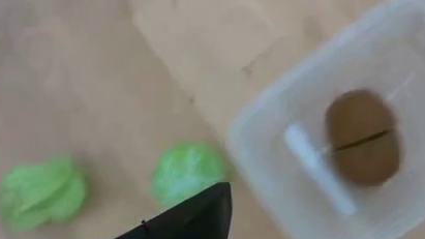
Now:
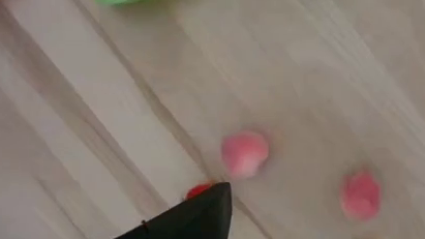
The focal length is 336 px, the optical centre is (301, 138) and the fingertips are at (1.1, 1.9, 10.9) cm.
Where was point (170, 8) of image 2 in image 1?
[71, 224]
